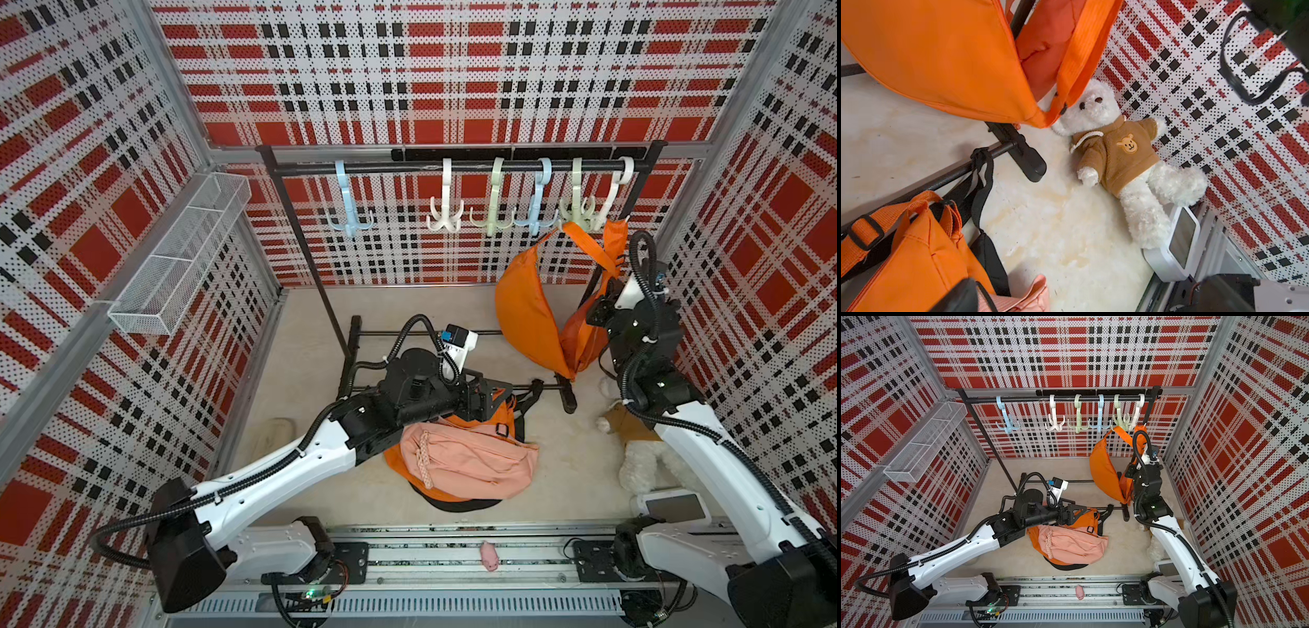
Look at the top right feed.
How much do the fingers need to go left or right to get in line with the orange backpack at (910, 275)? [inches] Left by 6.5 inches
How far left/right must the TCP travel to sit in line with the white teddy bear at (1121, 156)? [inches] Right by 2.3 inches
